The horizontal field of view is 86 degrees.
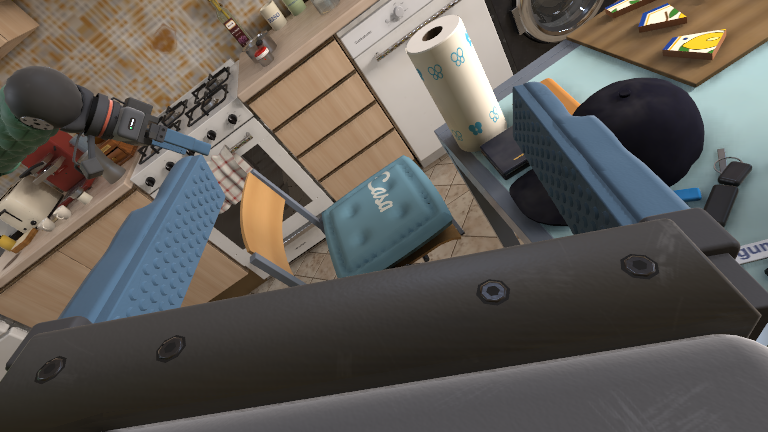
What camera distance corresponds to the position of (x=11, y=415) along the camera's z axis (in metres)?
0.061

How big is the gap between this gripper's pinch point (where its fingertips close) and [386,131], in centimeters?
183.1

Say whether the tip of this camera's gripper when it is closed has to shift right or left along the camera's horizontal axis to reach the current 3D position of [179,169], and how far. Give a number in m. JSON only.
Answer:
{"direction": "left", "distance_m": 0.061}

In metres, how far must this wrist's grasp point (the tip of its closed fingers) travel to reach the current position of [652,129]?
0.521

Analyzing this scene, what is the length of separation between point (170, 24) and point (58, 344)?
2394mm

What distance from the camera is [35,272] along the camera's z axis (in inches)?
74.13

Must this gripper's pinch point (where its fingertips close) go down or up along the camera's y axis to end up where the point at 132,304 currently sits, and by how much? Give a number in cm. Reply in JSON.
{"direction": "down", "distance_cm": 4.7}

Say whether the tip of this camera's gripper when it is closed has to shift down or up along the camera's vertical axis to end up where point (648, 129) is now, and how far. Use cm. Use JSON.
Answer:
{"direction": "up", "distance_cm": 8.5}

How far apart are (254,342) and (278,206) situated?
1.379m

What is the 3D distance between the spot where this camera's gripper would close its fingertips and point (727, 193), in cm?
55.3

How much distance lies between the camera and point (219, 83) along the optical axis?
2.018 meters

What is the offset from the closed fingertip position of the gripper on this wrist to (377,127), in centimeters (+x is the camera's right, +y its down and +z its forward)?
(-2.1, -38.6, 176.9)

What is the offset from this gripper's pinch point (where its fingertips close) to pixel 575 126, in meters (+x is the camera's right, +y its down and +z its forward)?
(0.061, 0.002, -0.039)

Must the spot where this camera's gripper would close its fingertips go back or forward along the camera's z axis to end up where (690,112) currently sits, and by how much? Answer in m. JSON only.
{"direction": "forward", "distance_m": 0.381}

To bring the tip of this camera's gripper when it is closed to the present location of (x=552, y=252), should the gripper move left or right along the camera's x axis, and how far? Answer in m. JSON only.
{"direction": "right", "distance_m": 0.035}

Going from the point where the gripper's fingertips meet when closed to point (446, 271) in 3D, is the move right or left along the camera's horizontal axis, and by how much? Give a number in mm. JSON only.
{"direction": "right", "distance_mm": 19}

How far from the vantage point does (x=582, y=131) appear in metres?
0.108

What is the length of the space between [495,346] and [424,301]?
12 mm

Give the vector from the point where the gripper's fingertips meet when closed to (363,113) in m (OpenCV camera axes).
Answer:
(-0.083, -0.437, 1.711)

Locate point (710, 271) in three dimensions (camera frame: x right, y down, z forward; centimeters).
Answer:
(4.4, 0.7, 5.6)
